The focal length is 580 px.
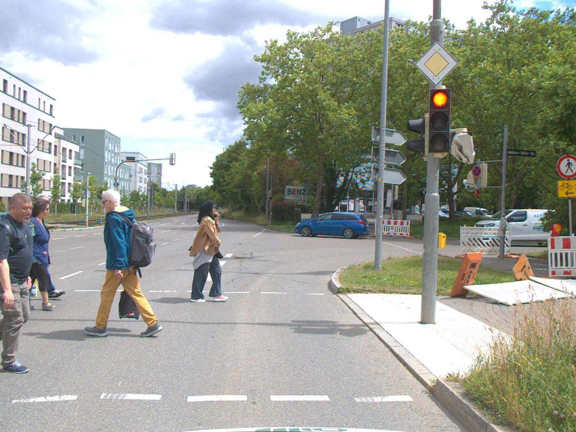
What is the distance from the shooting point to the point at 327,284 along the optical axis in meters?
12.3

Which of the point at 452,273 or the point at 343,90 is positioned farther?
the point at 343,90

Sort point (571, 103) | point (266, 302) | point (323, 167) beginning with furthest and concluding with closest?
point (323, 167) → point (571, 103) → point (266, 302)

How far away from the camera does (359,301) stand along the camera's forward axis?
10.0 meters

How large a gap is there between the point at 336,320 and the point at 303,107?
36.2 m

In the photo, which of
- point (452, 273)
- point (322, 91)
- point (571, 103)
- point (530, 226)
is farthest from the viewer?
point (322, 91)

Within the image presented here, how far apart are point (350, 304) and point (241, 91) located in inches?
1451

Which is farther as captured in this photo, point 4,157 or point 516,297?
point 4,157

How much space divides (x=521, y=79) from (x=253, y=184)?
37.8 metres

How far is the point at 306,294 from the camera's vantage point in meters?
11.0

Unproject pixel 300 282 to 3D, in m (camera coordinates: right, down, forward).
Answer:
(0.26, 1.37, 12.56)

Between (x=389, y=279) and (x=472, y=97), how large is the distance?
2582cm

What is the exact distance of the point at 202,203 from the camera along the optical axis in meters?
9.71

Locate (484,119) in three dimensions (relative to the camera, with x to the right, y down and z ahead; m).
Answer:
(12.88, -6.01, 38.42)

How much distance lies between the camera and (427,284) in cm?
1149

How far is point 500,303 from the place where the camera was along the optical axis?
33.5ft

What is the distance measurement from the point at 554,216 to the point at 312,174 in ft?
112

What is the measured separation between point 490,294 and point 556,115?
8197 mm

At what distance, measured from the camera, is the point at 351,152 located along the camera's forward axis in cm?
4124

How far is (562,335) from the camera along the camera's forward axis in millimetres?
4435

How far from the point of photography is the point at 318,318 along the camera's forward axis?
8481mm

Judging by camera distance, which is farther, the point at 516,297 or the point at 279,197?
the point at 279,197

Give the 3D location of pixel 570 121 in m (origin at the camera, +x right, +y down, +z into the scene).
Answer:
(7.77, -2.49, 16.20)
